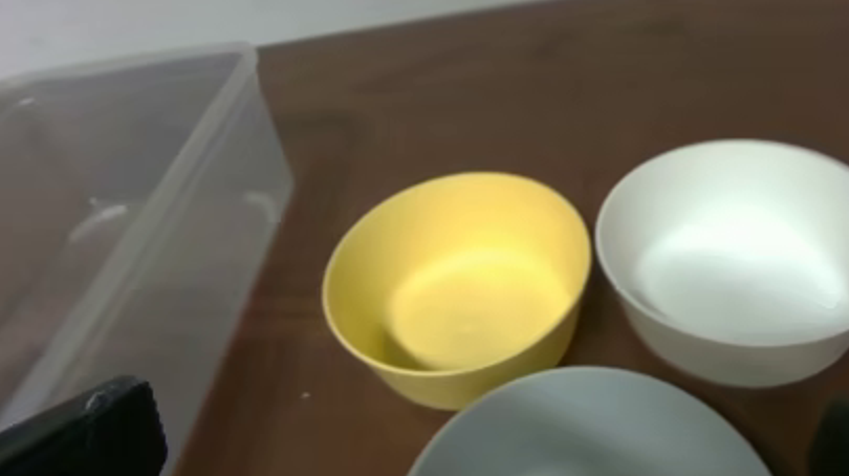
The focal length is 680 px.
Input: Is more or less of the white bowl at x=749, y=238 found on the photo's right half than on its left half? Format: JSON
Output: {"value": "more"}
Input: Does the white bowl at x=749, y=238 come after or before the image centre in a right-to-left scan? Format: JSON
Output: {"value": "before"}
